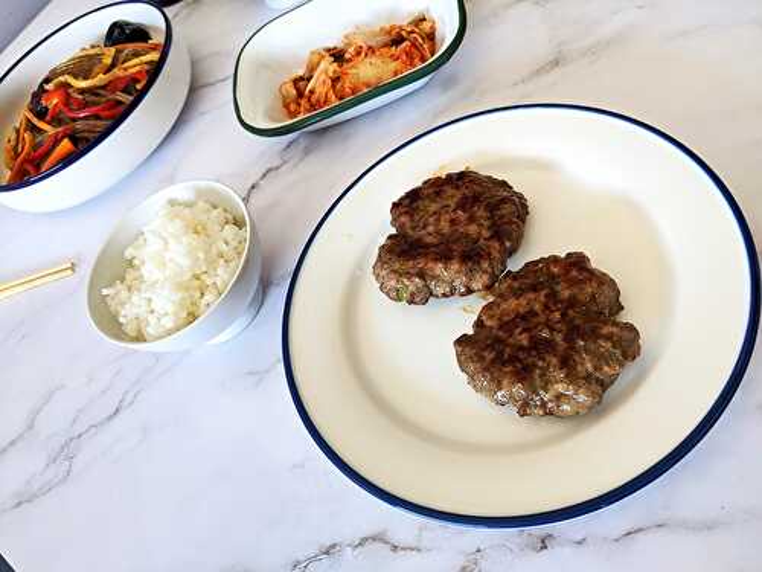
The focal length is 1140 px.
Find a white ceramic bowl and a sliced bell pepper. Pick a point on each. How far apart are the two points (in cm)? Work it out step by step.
White ceramic bowl: pixel (220, 313), depth ~ 68.0 cm
Sliced bell pepper: pixel (95, 110), depth ~ 85.3 cm
Gap across the image ~ 18.9 cm
Depth gap = 85.3 - 68.0 = 17.3 cm
Total distance = sqrt(gap across the image**2 + depth gap**2) = sqrt(18.9**2 + 17.3**2) = 25.6 cm
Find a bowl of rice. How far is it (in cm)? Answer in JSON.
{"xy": [179, 270], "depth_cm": 70.5}
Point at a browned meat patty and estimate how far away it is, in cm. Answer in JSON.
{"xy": [549, 339], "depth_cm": 61.8}
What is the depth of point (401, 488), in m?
0.60
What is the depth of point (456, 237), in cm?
68.3
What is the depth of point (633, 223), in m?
0.67
